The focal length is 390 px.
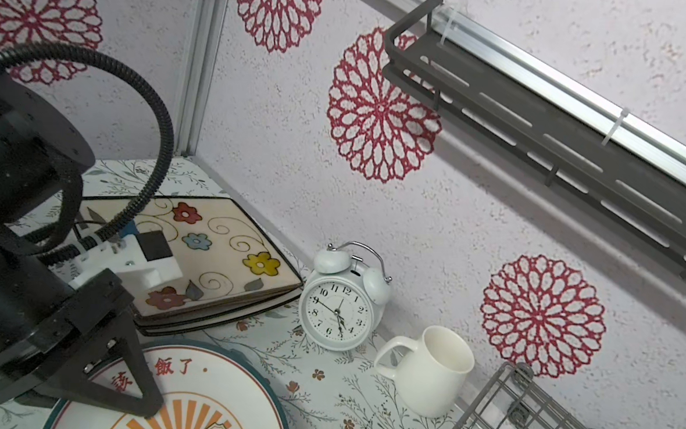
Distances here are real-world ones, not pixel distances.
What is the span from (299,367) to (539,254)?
0.35 metres

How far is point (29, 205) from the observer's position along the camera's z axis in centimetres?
27.3

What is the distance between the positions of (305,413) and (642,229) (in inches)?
16.48

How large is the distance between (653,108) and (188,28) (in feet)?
2.48

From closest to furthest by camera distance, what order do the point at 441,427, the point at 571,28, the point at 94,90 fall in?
the point at 571,28 < the point at 441,427 < the point at 94,90

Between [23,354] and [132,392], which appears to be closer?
[23,354]

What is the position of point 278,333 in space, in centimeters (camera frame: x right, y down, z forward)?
(-8.5, 15.3, 54.4)

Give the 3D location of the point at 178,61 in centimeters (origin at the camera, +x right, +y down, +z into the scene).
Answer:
(-29.3, -25.7, 82.1)

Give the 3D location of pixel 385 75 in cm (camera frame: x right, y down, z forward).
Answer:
(5.5, -15.5, 49.2)

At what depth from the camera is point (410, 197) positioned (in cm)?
61.0

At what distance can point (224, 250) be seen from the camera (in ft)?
1.89

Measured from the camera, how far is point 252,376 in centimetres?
38.2

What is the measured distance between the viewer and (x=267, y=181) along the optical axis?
2.599 ft

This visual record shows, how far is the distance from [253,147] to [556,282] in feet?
1.92

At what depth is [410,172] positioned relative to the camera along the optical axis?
60.4 centimetres

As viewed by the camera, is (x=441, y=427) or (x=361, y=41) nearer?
(x=441, y=427)

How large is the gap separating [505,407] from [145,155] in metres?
0.81

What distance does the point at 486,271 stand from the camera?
54.8 centimetres

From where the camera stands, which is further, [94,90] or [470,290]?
[94,90]

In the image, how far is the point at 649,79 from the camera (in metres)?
0.40

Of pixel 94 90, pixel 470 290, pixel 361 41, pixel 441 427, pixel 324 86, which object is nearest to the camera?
pixel 441 427

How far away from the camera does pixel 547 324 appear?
0.50 meters

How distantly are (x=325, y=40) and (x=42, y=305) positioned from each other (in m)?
0.52
